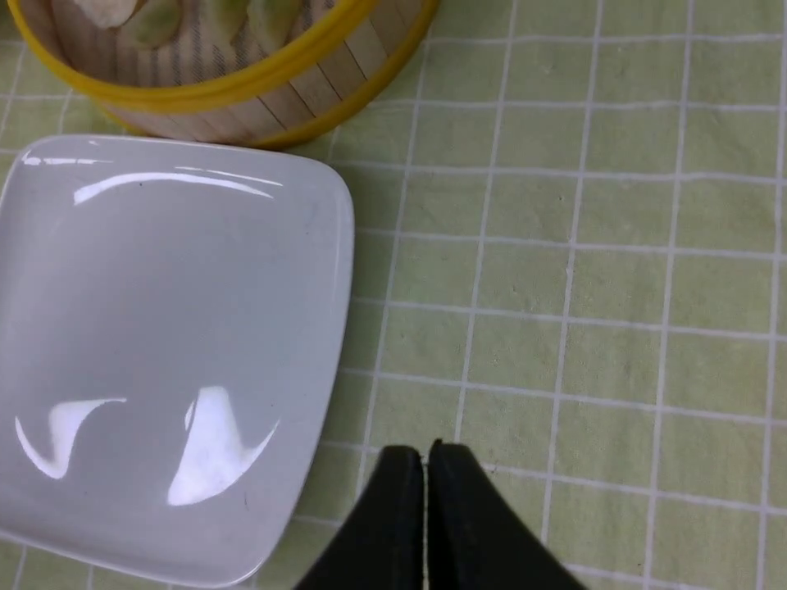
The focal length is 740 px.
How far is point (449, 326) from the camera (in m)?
0.390
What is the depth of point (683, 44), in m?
0.391
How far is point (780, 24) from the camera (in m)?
0.380
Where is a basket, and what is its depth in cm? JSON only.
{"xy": [252, 90], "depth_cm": 38.3}
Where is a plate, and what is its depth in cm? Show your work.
Position in the image: (135, 327)
Edge pixels: (83, 561), (213, 146)
Size in pixels = √((213 - 83)² + (561 - 146)²) = 435 px
True size ≈ 24.0 cm
Depth = focal length × true size / size in pixels = 740 × 24.0 / 435 = 40.8 cm
